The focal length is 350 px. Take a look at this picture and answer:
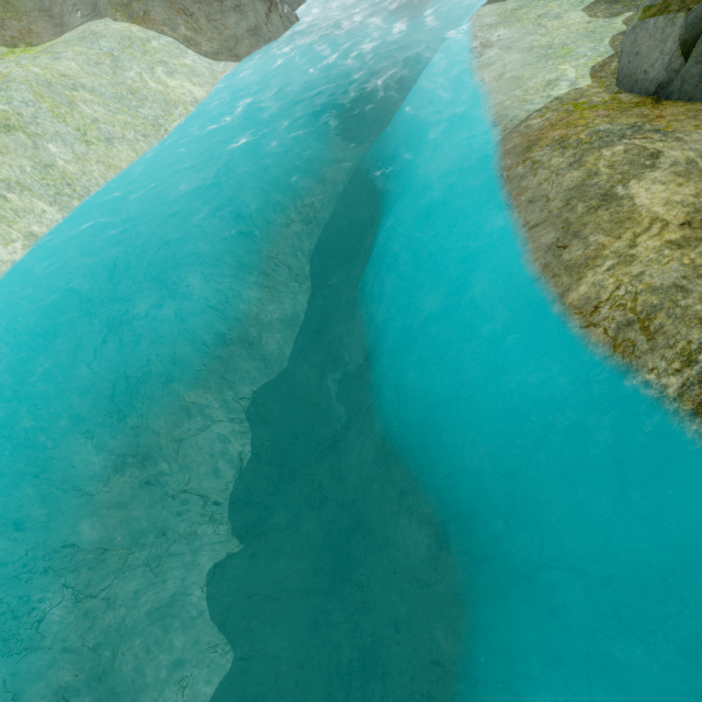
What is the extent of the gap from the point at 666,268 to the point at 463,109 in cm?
959

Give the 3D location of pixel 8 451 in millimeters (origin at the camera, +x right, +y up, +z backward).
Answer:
(-10651, -3119, -10906)

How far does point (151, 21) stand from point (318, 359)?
20883mm

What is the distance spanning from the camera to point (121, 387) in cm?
1260

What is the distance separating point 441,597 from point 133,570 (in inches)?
362

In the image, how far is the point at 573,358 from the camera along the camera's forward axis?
652 cm

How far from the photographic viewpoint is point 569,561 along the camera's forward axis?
6473 mm

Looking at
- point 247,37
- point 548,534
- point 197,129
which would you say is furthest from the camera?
point 247,37

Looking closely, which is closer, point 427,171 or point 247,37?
point 427,171

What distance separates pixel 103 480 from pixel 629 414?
48.3ft

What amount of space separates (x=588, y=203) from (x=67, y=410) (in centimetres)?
1592

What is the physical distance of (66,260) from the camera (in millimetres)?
13688

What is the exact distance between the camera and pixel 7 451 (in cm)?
1089

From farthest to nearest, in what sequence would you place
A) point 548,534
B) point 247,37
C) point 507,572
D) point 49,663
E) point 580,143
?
point 247,37 > point 49,663 > point 580,143 > point 507,572 > point 548,534

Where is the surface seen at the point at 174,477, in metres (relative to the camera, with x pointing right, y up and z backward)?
(-6.32, -4.55, -12.59)

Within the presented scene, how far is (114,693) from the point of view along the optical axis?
9297mm

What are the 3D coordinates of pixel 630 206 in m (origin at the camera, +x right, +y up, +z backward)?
(5.19, 2.68, -6.53)

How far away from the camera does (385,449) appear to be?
10688 mm

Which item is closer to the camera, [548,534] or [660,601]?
[660,601]

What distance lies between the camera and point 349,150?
21.3m

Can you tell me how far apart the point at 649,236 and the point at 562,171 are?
277 cm

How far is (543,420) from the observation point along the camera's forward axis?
700 cm

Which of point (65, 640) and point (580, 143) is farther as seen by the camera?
point (65, 640)
